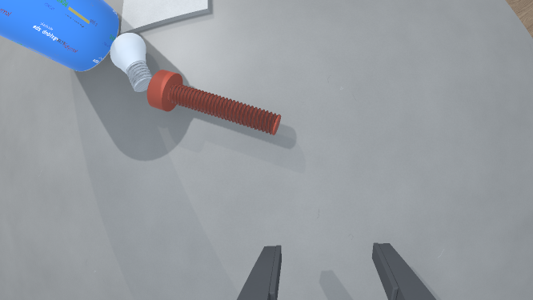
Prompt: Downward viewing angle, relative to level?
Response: 82 deg.

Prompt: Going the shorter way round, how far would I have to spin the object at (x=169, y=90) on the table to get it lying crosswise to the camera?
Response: 19 deg.

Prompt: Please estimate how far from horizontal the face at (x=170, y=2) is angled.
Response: 0 deg.

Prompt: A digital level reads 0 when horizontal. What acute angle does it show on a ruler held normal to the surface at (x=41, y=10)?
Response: 0 deg.

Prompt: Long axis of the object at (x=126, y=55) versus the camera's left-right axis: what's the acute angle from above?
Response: 57 deg.

